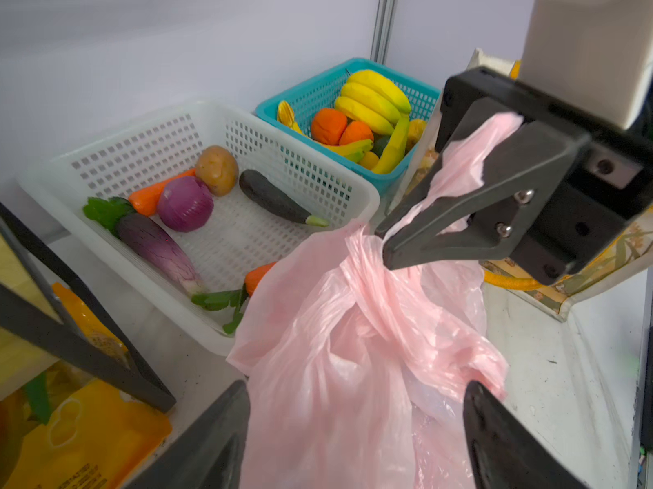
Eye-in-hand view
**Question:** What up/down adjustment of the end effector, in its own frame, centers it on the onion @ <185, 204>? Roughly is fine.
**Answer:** 4 centimetres down

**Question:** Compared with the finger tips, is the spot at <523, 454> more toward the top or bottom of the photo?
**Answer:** bottom

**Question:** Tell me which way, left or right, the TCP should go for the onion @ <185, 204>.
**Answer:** left

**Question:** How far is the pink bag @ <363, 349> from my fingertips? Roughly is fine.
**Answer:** 3 centimetres

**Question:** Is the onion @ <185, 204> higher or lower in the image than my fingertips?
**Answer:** higher

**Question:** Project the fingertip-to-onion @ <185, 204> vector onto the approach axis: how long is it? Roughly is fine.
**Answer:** 29 centimetres

